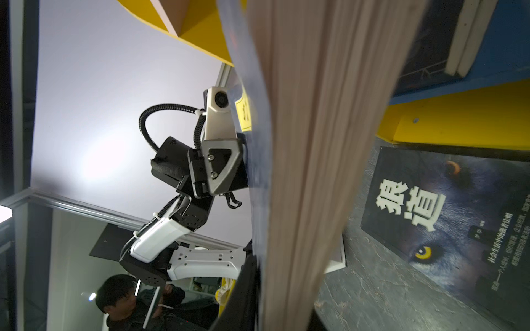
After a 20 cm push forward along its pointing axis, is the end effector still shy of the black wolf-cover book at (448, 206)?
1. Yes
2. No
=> 2
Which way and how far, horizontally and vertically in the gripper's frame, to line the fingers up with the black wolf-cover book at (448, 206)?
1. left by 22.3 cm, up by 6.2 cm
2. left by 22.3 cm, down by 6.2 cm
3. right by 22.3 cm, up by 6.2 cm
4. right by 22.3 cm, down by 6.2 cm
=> 4
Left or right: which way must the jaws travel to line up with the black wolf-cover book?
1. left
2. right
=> 2
